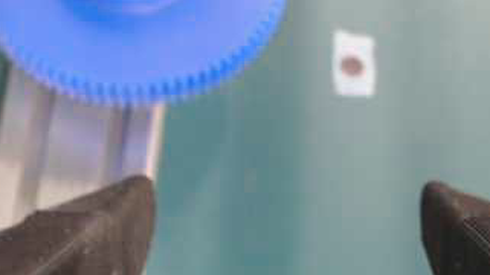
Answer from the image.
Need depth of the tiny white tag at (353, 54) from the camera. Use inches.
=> Approximately 17.6 in.
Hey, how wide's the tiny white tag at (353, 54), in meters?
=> Somewhere near 0.019 m.
